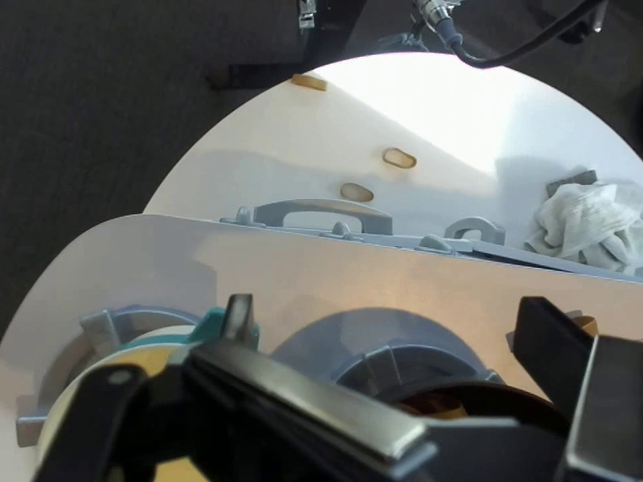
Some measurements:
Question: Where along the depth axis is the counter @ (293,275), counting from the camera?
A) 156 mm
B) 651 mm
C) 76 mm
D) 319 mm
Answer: D) 319 mm

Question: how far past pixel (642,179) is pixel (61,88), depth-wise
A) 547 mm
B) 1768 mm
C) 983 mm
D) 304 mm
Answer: A) 547 mm

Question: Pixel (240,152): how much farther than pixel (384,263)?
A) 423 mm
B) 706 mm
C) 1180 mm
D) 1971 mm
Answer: A) 423 mm

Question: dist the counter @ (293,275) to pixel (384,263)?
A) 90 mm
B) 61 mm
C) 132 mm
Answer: B) 61 mm

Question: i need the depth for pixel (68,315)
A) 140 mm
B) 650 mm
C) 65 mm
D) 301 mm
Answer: D) 301 mm

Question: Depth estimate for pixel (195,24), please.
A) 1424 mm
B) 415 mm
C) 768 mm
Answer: A) 1424 mm

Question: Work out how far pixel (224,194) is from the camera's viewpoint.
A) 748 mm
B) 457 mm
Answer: A) 748 mm

